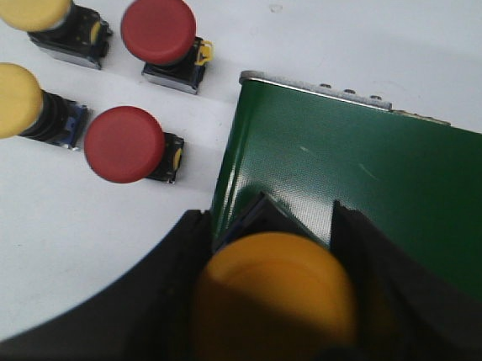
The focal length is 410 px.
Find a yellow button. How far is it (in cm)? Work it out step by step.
Position in the image: (21, 94)
Edges: (21, 66), (21, 131)
Apparent size = 131 - 66 = 65 px
True size ≈ 3.2 cm
Depth = focal length * true size / apparent size = 410 * 3.2 / 65 = 20.2 cm
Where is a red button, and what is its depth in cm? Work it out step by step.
Position in the image: (124, 142)
Edges: (88, 132), (161, 157)
Apparent size = sqrt((161 - 88)^2 + (157 - 132)^2) = 77 px
True size ≈ 3.7 cm
Depth = focal length * true size / apparent size = 410 * 3.7 / 77 = 19.7 cm
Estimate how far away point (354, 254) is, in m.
0.11
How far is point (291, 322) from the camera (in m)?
0.10
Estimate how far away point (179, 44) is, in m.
0.21
